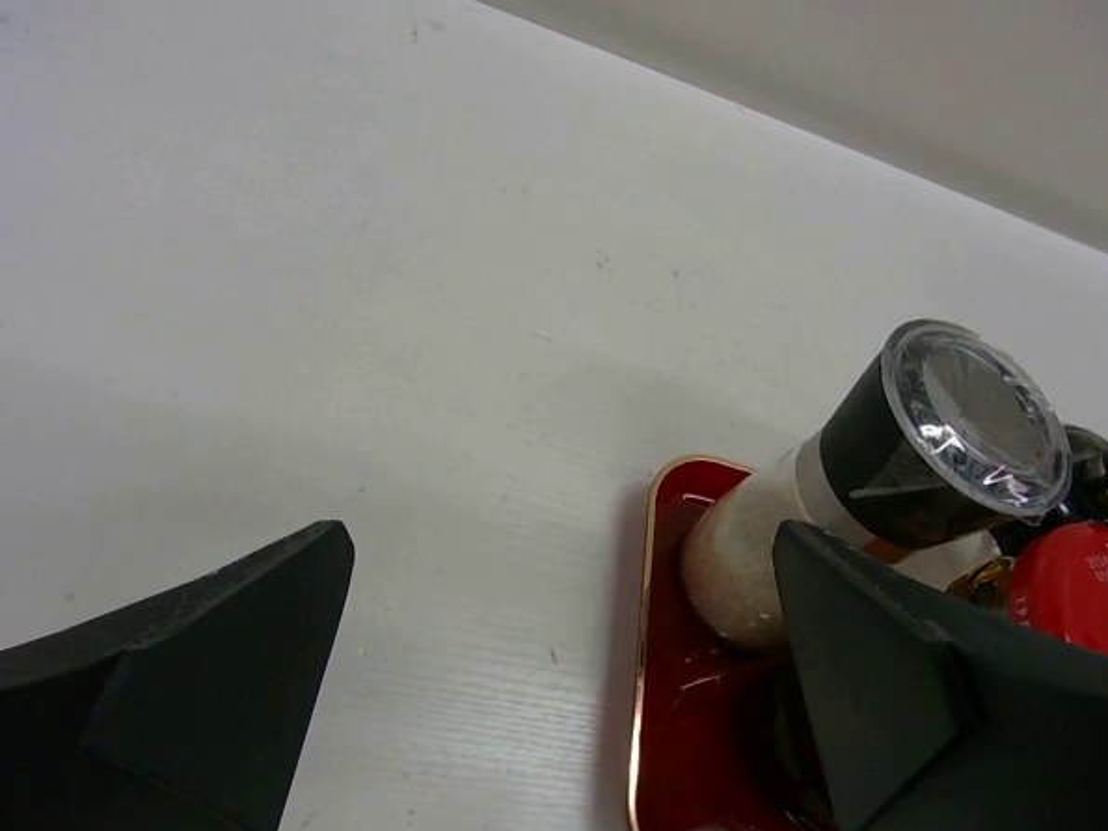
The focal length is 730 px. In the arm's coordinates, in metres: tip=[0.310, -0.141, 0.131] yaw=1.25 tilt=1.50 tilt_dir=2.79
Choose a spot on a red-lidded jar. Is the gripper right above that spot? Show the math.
Red-lidded jar: at (1094, 587)
Going straight down, the gripper lands at: (441, 700)
Gap right in the picture ≈ 0.125 m
Gap up in the picture ≈ -0.001 m
Picture right, in the arm's axes = (cos(yaw), sin(yaw)) = (cos(1.25), sin(1.25)) = (0.315, 0.949)
Picture up, in the arm's axes = (-sin(yaw), cos(yaw)) = (-0.949, 0.315)
Move = gap right × picture right + gap up × picture up = 0.125 × (0.315, 0.949) + (-0.001) × (-0.949, 0.315) = (0.040, 0.118) m
Target = tip + move = (0.310, -0.141) + (0.040, 0.118) = (0.350, -0.023) m
Length of the move = √(0.040² + 0.118²) = 0.125 m
Lined up (within 0.02 m)? 0.125 ≥ 0.02, so no
